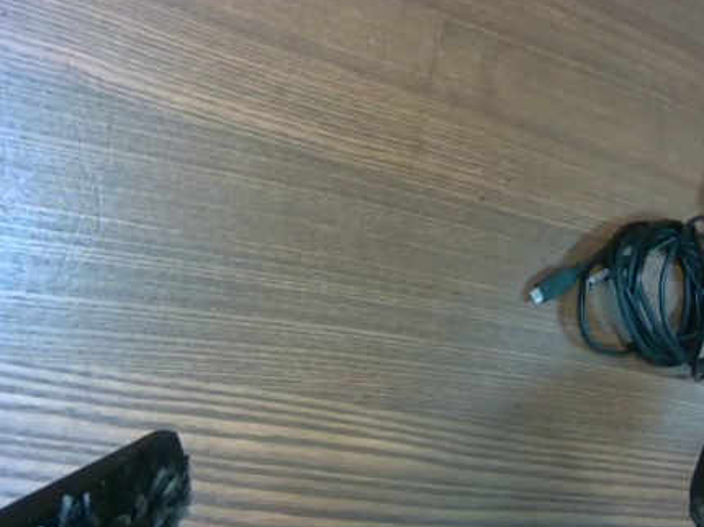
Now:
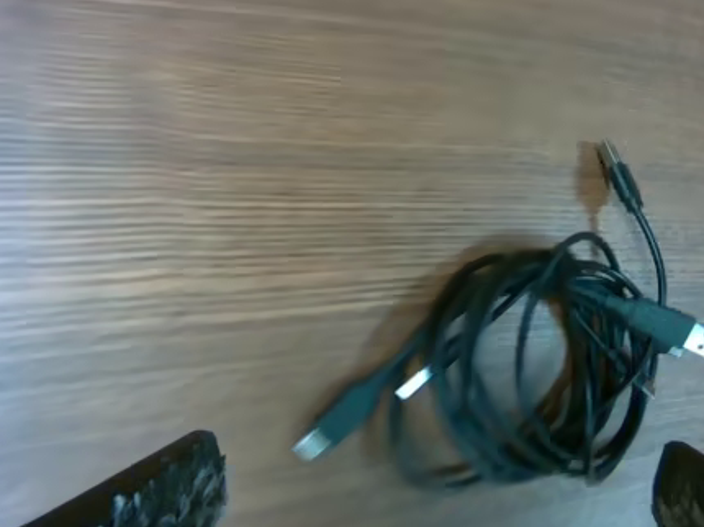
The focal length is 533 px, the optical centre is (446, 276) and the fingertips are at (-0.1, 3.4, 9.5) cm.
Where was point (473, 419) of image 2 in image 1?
[633, 309]
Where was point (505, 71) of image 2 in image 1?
[666, 118]
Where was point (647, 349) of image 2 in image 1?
out of view
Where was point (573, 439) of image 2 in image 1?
[688, 344]
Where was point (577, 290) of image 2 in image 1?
[694, 254]
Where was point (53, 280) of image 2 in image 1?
[432, 161]
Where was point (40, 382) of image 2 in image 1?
[414, 210]
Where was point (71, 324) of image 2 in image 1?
[434, 185]
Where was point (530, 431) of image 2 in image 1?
[666, 328]
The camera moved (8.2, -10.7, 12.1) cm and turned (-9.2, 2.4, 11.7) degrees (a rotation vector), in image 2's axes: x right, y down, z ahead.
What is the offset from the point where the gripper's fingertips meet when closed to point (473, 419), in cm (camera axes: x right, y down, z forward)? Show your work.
Match in image 1: (633, 309)
Lens distortion: small
Corrected for the turn = (633, 309) rotated by (9.2, -2.4, -11.7) degrees = (604, 188)
Parallax in y = 188 - 419 = -231 px
Pixels from centre = 188 - 276 = -88 px
Depth = (focal length × move down - pixels from centre × move ahead) / parallax = (533 × (-10.7) - (-88) × 12.1) / (-231) = (-5703.1 - (-1064.8)) / (-231) = -4638.3 / (-231) = 20.1 cm
Right of the camera = (x - centre x) × depth / focal length = (473 - 446) × 20.1 / 533 = 1.0 cm
Down from the camera = (y - centre y) × depth / focal length = (419 - 276) × 20.1 / 533 = 5.4 cm
From the fingertips = (right, down, depth) - fingertips = (1.0, 5.4, 20.1) - (-0.1, 3.4, 9.5) = (1.1, 2.0, 10.6) cm
Between the fingers? no
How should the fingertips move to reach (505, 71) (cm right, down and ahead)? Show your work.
Match in image 1: (666, 118)
Lens distortion: small
Corrected for the turn = (666, 118) rotated by (9.2, -2.4, -11.7) degrees = (607, -19)
Parallax in x = 607 - 505 = 102 px
Pixels from centre = 607 - 446 = 161 px
Depth = (focal length × move right - pixels from centre × move ahead) / parallax = (533 × 8.2 - 161 × 12.1) / 102 = (4370.6 - 1948.1) / 102 = 2422.5 / 102 = 23.8 cm
Right of the camera = (x - centre x) × depth / focal length = (505 - 446) × 23.8 / 533 = 2.6 cm
Down from the camera = (y - centre y) × depth / focal length = (71 - 276) × 23.8 / 533 = -9.2 cm
From the fingertips = (right, down, depth) - fingertips = (2.6, -9.2, 23.8) - (-0.1, 3.4, 9.5) = (2.7, -12.6, 14.3) cm
Between the fingers? no
